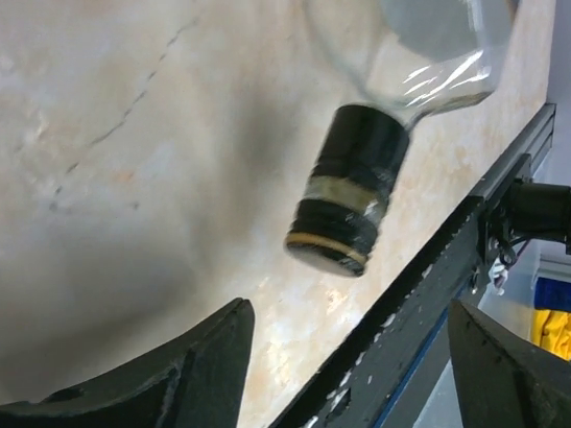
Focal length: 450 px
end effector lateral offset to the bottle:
2.4cm right.
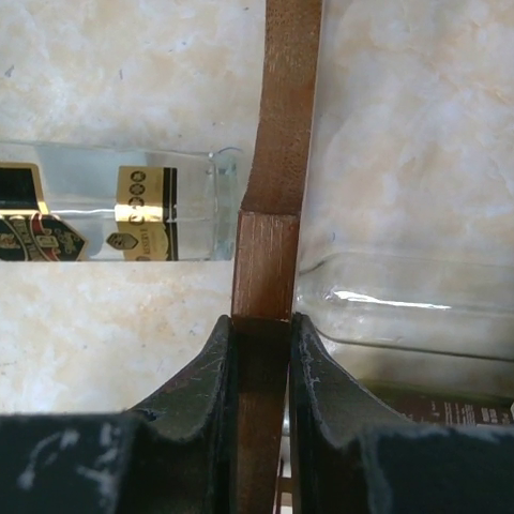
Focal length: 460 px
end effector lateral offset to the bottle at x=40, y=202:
14.3cm left.
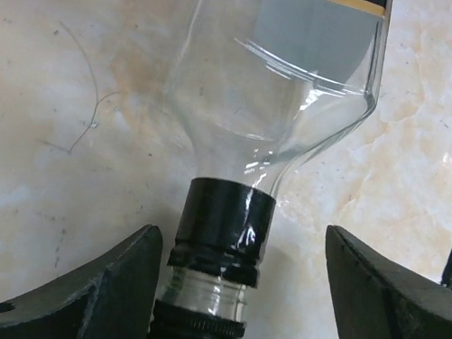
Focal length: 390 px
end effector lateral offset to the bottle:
0.9cm right.
